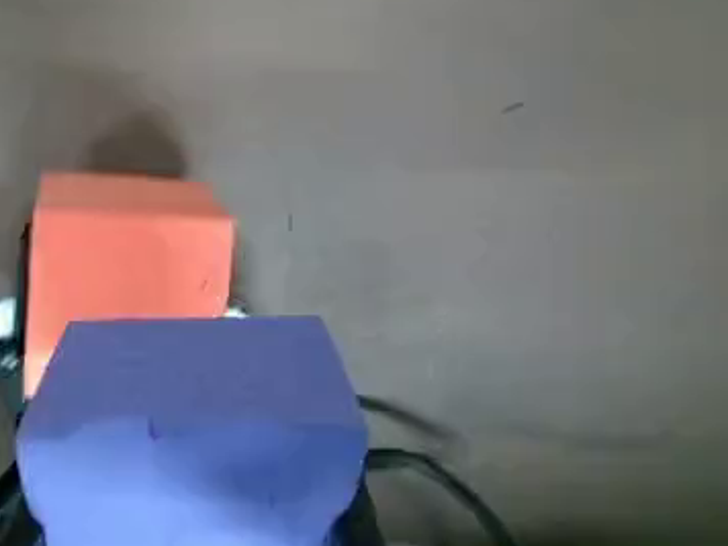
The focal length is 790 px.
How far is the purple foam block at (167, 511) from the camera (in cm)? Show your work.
Actual size ≈ 5.0 cm
Edge pixels: (34, 513), (343, 509)
Size in the image = √((343 - 34)² + (513 - 509)²) = 309 px
Distance from the camera = focal length · actual size / size in the image = 790 · 5.0 / 309 = 12.8 cm
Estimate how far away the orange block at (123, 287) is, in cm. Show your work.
Actual size ≈ 5.3 cm
Edge pixels: (28, 282), (229, 294)
Size in the image = √((229 - 28)² + (294 - 282)²) = 201 px
Distance from the camera = focal length · actual size / size in the image = 790 · 5.3 / 201 = 20.8 cm
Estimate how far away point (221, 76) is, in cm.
30.3
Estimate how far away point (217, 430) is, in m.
0.128
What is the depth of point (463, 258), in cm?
33.8
